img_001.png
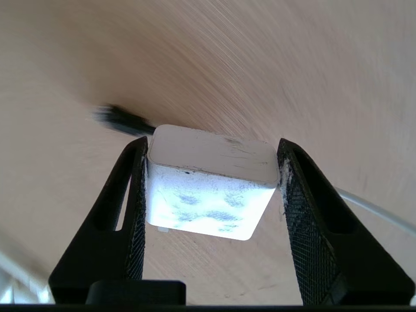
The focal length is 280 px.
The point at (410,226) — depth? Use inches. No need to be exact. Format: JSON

{"result_in": 6}

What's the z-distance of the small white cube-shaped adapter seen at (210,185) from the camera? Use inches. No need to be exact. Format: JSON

{"result_in": 5}

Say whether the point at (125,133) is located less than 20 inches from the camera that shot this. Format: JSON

{"result": true}

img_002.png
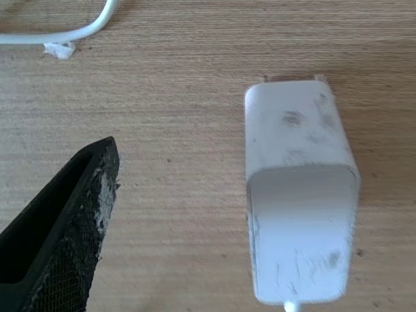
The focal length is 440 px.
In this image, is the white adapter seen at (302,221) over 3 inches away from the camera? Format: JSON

{"result": true}

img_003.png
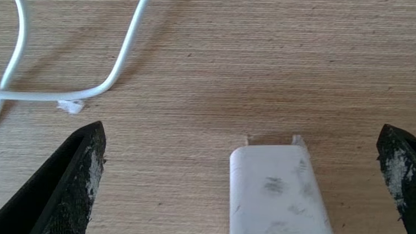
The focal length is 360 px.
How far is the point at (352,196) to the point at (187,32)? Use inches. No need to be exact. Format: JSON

{"result_in": 4}

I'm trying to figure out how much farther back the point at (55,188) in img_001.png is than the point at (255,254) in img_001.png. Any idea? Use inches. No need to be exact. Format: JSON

{"result_in": 2}

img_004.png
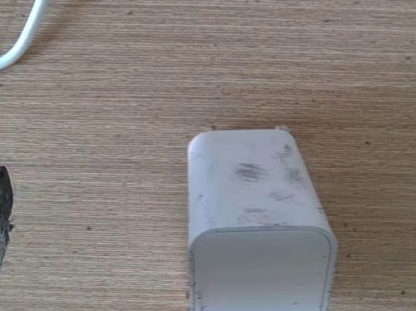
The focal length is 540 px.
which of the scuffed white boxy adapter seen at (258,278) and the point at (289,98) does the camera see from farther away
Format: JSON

{"result": "point at (289,98)"}

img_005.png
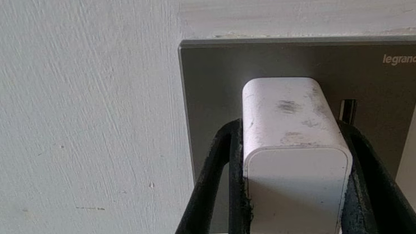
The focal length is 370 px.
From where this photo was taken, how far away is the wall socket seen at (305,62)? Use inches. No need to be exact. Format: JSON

{"result_in": 5}

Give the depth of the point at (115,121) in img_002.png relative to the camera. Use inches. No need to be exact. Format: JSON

{"result_in": 6}

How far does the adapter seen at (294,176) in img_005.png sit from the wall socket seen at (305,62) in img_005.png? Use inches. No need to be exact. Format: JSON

{"result_in": 2}

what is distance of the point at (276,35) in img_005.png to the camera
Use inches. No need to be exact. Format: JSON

{"result_in": 5}

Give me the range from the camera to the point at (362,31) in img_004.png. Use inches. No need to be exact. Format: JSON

{"result_in": 6}

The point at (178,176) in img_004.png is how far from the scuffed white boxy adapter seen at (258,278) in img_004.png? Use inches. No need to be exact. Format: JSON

{"result_in": 2}

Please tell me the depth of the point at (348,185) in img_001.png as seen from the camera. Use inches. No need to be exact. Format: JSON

{"result_in": 6}

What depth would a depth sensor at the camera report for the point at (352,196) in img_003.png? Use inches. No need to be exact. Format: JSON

{"result_in": 6}

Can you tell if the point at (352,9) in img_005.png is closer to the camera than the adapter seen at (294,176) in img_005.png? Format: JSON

{"result": false}

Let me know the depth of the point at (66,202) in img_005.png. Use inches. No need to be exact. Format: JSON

{"result_in": 7}

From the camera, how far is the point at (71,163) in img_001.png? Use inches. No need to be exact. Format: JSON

{"result_in": 8}

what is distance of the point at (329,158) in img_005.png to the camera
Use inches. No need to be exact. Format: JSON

{"result_in": 4}

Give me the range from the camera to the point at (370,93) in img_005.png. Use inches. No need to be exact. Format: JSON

{"result_in": 5}

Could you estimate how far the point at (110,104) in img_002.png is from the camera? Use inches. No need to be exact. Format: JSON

{"result_in": 6}

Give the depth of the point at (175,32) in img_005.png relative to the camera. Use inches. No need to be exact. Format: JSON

{"result_in": 5}

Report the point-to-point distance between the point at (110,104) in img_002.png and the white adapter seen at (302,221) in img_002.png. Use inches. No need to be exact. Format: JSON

{"result_in": 3}

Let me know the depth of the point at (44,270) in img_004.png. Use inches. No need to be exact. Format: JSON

{"result_in": 6}

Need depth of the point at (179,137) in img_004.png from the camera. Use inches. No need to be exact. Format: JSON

{"result_in": 6}

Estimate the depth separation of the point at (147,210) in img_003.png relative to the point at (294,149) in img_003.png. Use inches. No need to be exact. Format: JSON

{"result_in": 1}

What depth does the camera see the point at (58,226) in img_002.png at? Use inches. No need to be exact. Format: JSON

{"result_in": 3}

